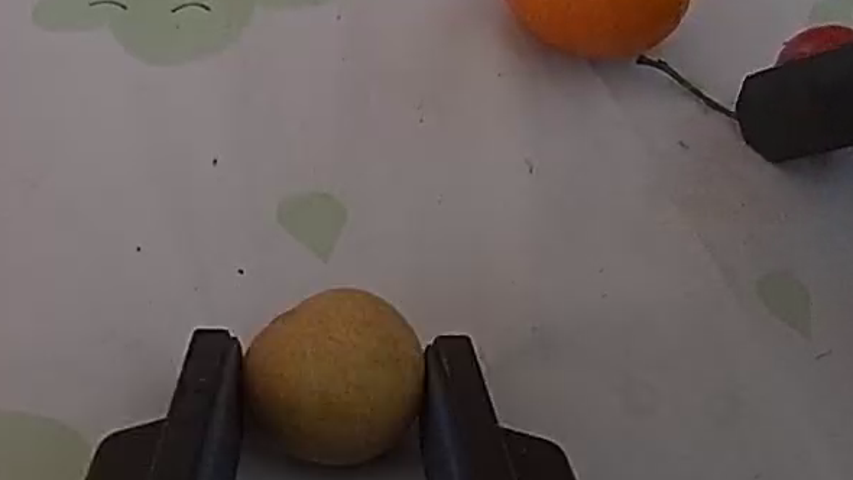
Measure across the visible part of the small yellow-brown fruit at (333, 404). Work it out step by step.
Physical size ≈ 2.4 cm
Endpoints: (333, 289), (333, 469)
Size in pixels = 469 − 289 = 180 px
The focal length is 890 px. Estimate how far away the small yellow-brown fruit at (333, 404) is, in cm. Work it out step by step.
Depth = focal length × physical size ÷ size in pixels = 890 × 2.4 ÷ 180 = 11.9 cm
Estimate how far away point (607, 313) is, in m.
0.14
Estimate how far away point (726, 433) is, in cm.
12.2
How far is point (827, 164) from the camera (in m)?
0.17
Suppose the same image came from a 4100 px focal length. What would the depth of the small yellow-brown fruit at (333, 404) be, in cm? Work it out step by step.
Depth = focal length × physical size ÷ size in pixels = 4100 × 2.4 ÷ 180 = 54.7 cm
